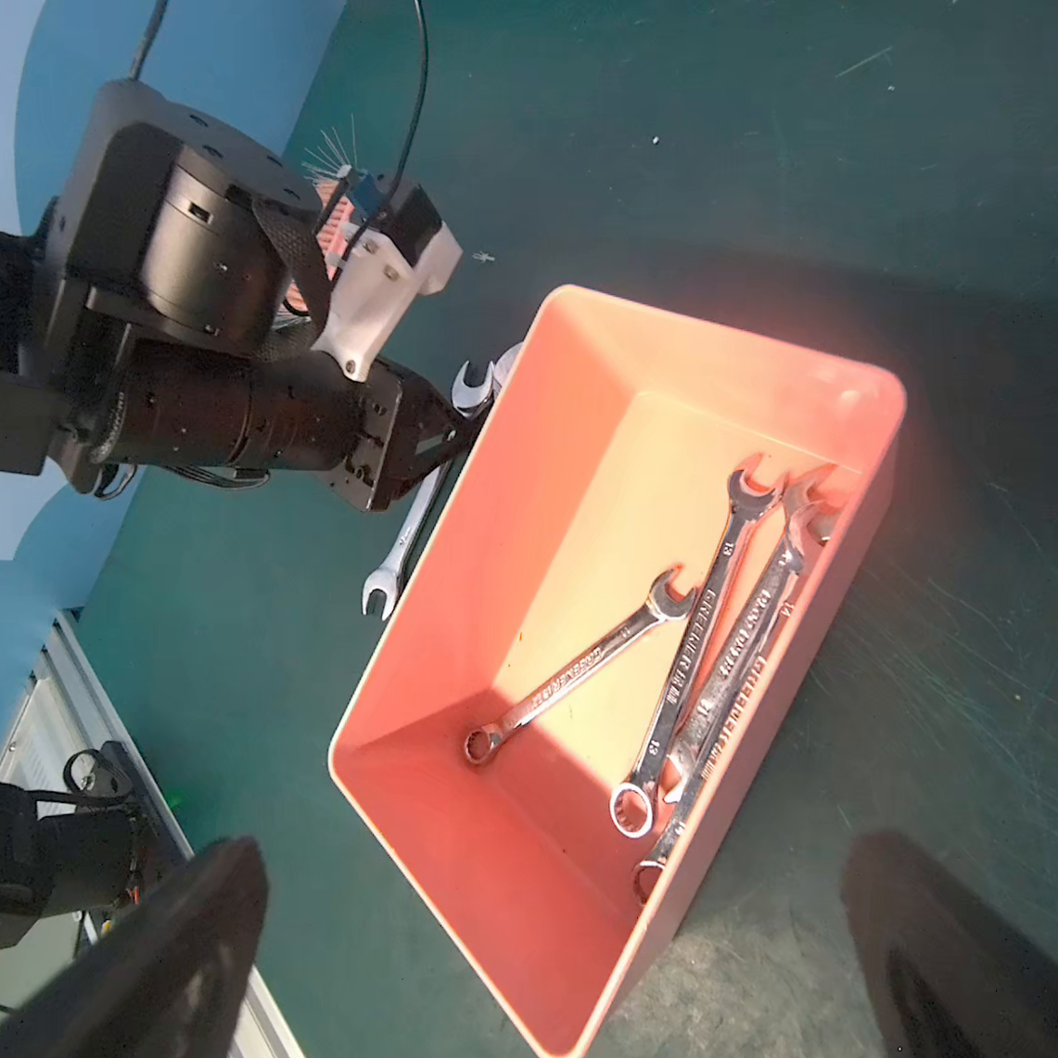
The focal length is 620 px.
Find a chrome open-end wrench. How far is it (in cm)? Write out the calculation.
Pixel: (745, 651)
Edge pixels: (634, 889), (815, 506)
Size in pixels = √((815 - 634)² + (889 - 506)²) = 424 px
Actual size ≈ 17.6 cm
Distance from the camera = focal length × actual size / size in pixels = 620 × 17.6 / 424 = 25.7 cm
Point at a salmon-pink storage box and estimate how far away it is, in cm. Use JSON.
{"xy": [641, 400], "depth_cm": 33.5}
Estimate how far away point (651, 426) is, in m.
0.33
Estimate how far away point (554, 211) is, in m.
0.41
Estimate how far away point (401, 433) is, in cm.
30.8
